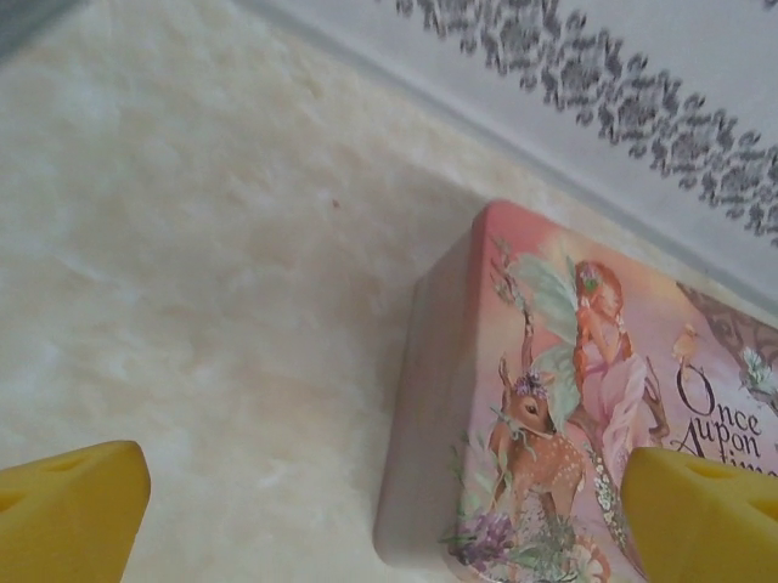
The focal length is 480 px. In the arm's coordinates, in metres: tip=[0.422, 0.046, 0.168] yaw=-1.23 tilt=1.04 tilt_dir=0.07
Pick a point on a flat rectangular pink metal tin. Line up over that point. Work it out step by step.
Flat rectangular pink metal tin: at (535, 364)
Spot straight below the gripper: (238, 525)
Gap right in the image ~ 0.103 m
Gap up in the image ~ 0.063 m
Image right, in the arm's axes = (cos(yaw), sin(yaw)) = (cos(-1.23), sin(-1.23)) = (0.334, -0.942)
Image up, in the arm's axes = (-sin(yaw), cos(yaw)) = (0.942, 0.334)
Move = gap right * image right + gap up * image up = 0.103 * (0.334, -0.942) + 0.063 * (0.942, 0.334) = (0.094, -0.076) m
New position = tip + move = (0.422, 0.046) + (0.094, -0.076) = (0.516, -0.030) m
Distance to move = sqrt(0.094**2 + (-0.076)**2) = 0.121 m
Lined up to begin with (within 0.02 m)? 0.121 >= 0.02, so no
